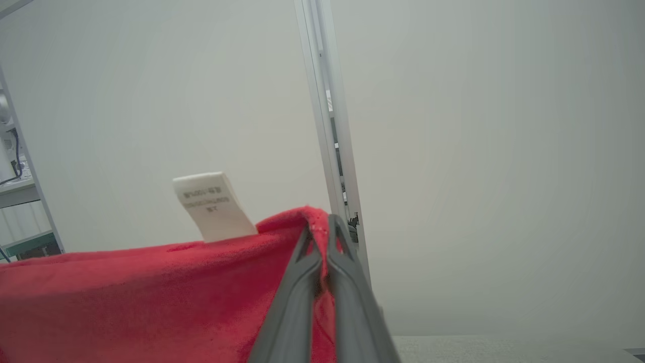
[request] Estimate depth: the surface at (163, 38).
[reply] 65.4 centimetres
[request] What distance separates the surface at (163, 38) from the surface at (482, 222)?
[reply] 93.0 centimetres
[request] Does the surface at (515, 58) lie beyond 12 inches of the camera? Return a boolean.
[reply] true
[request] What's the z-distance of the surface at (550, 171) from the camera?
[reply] 51.5 centimetres
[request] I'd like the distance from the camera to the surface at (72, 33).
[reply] 71.5 centimetres
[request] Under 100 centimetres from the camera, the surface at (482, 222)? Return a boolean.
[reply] true
